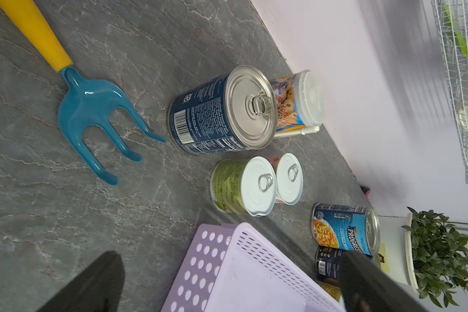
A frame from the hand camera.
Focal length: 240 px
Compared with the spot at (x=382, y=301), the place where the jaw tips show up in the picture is higher.
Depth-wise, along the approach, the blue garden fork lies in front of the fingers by 16.4 centimeters.
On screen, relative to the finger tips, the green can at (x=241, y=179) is higher.
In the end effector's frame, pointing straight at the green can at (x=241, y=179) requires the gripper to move down.
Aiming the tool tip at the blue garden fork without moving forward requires 13.4 centimeters to the left and 0.5 centimeters up.
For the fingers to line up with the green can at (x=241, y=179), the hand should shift 1.8 centimeters to the right.
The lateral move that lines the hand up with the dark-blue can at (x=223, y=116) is 0.4 centimeters to the left.
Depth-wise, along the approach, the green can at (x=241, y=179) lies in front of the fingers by 17.7 centimeters.
